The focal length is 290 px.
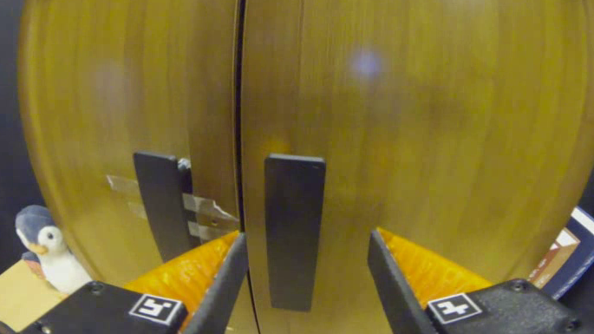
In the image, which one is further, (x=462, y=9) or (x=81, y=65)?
(x=81, y=65)

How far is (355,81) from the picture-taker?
0.434ft

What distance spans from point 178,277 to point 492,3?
0.223 metres

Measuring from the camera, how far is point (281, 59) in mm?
129

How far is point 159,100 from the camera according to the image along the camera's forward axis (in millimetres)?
151

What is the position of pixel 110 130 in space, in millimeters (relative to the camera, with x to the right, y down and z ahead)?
(-136, -24, 167)

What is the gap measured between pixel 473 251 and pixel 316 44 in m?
0.206

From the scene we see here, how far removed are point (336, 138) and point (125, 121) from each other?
0.463 ft

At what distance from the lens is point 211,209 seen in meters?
0.176

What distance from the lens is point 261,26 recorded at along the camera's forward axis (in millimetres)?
121

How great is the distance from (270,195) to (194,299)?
78 millimetres

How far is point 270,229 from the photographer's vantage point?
16.4cm

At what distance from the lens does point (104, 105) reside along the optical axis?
0.158m

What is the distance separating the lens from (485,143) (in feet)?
0.455

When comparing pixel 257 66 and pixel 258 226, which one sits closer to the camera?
pixel 257 66

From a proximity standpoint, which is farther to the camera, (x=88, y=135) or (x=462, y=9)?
(x=88, y=135)

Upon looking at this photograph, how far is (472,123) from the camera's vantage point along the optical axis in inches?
5.29

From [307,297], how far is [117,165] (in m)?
0.180

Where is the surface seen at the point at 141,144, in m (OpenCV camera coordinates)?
(-0.106, -0.014, 0.168)

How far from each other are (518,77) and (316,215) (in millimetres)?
151

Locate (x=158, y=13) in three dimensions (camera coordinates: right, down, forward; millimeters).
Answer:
(-84, -98, 124)
